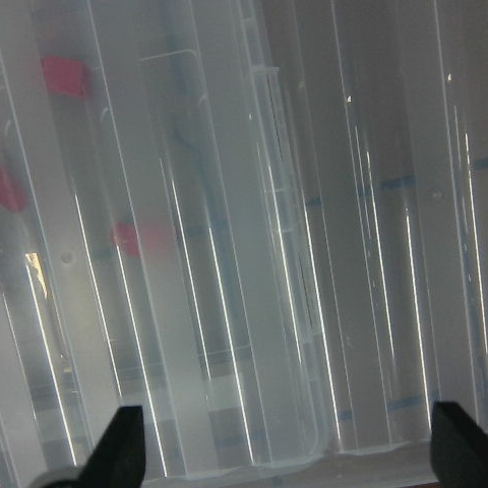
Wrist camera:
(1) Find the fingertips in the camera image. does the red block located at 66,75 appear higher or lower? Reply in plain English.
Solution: In the camera image, the red block located at 66,75 appears higher than the fingertips.
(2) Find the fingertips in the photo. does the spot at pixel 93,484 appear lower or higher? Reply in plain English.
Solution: The spot at pixel 93,484 is lower in the photo.
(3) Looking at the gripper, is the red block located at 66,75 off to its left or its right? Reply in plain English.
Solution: Relative to the end effector, the red block located at 66,75 falls on the left.
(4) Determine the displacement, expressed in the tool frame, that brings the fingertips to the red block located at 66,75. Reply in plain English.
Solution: Measured from the fingertips in gripper coordinates, the red block located at 66,75 lies 13.4 cm left, 15.6 cm up and 16.6 cm forward.
